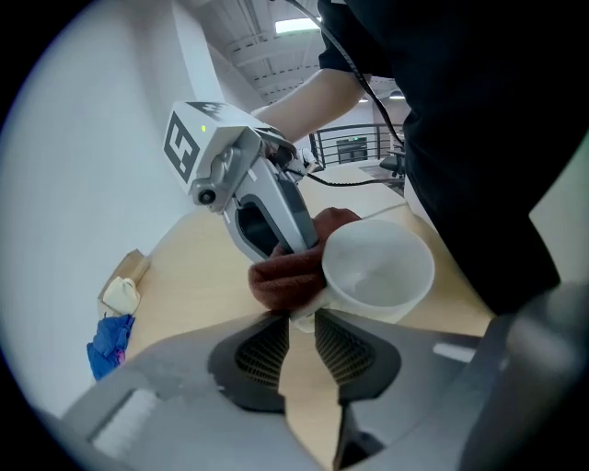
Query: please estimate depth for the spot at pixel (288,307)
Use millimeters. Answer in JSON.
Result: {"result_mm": 107}
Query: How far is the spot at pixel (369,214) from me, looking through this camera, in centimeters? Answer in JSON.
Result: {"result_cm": 28.0}
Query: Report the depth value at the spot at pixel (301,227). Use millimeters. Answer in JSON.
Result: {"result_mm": 121}
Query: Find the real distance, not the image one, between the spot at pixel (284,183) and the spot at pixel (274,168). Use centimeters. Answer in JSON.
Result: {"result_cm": 1.9}
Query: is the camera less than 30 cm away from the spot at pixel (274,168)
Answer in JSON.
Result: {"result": true}
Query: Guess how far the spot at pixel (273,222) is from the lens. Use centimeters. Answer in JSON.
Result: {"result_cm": 12.6}
